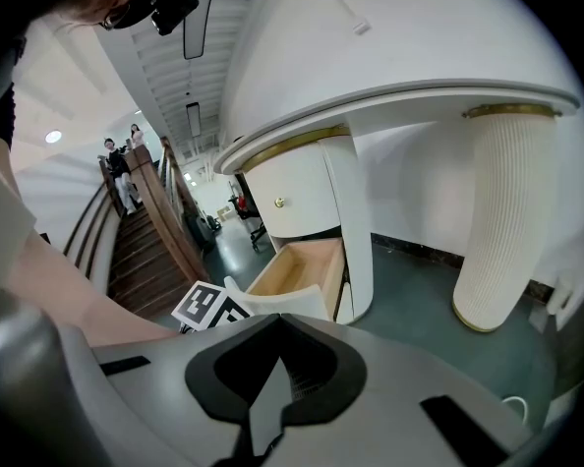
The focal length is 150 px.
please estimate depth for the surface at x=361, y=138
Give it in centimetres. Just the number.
73.9
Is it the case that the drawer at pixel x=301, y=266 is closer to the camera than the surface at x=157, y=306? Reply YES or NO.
YES
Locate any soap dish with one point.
Can't see any soap dish
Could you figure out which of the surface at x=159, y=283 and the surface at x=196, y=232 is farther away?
surface at x=196, y=232
